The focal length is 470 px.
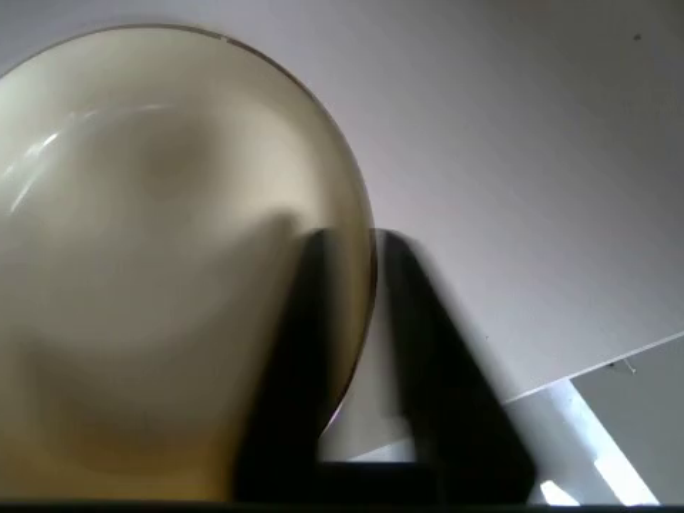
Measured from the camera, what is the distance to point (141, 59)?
5.67 inches

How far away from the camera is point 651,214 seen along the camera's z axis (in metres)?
0.139

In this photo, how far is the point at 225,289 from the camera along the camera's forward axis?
149 mm

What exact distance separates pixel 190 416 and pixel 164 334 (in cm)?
2.7

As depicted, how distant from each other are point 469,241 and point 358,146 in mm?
46

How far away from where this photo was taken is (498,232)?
0.141 metres

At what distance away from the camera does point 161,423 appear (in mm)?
141

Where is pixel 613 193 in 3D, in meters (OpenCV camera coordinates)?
(0.079, -0.018, 0.139)

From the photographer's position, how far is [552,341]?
13.5cm

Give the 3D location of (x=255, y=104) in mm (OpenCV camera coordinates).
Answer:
(-27, -48, 147)

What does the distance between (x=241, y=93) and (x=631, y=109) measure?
0.118 metres

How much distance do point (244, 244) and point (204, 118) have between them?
0.141 ft

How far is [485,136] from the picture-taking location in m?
0.145

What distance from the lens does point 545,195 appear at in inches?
5.53

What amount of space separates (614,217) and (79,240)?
16.7cm

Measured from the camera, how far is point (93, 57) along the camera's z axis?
0.143 m

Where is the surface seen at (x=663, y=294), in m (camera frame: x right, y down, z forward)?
(0.093, 0.011, 0.139)
